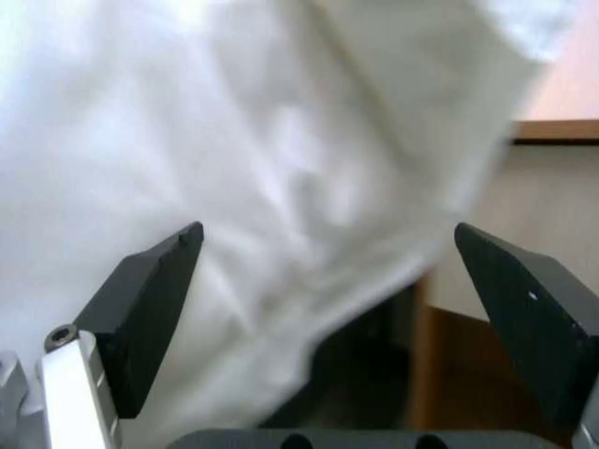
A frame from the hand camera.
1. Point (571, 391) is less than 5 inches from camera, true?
yes
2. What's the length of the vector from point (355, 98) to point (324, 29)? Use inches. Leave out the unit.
1.5
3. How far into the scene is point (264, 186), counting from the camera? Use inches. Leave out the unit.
6.4
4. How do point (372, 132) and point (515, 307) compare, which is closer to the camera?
point (515, 307)
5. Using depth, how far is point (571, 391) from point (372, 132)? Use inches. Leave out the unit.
6.0
